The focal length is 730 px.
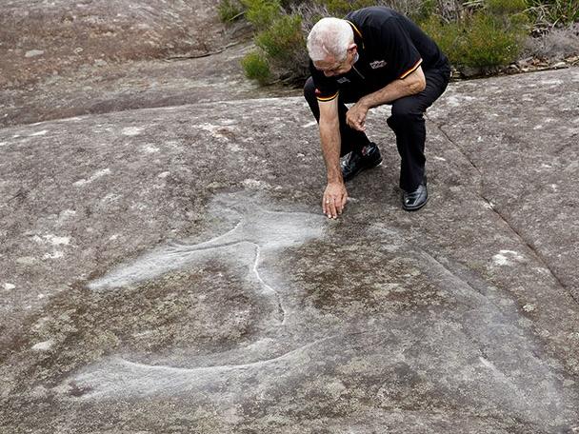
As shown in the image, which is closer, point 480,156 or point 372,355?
point 372,355

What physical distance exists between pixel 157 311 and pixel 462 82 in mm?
3405

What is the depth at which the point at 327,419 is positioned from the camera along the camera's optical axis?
2.42 meters

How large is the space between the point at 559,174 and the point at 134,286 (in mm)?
2304

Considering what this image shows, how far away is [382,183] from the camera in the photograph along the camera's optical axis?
13.4 ft

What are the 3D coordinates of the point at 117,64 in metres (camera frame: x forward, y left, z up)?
(7.95, 1.88, 1.67)

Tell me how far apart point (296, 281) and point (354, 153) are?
1.17 meters

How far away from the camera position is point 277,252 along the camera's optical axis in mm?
3516

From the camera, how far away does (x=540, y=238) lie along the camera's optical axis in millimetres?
3463

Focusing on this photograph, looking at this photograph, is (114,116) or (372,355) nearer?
(372,355)

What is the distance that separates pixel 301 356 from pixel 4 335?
1.30 m

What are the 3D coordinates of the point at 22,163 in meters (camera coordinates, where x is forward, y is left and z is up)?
(4.30, 1.58, 0.32)

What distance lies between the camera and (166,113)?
198 inches

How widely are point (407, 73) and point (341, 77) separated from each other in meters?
0.35

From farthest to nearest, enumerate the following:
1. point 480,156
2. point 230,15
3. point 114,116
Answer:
point 230,15, point 114,116, point 480,156

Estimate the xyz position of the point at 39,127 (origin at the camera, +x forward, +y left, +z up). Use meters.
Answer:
(5.00, 1.72, 0.62)

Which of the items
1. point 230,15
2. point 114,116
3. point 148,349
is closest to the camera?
point 148,349

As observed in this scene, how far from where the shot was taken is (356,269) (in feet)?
10.8

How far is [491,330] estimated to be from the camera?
9.34 feet

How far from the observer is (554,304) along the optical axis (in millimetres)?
2990

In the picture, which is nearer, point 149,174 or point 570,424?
point 570,424

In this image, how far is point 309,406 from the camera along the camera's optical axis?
2.49 m

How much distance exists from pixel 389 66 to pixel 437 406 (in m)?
1.88
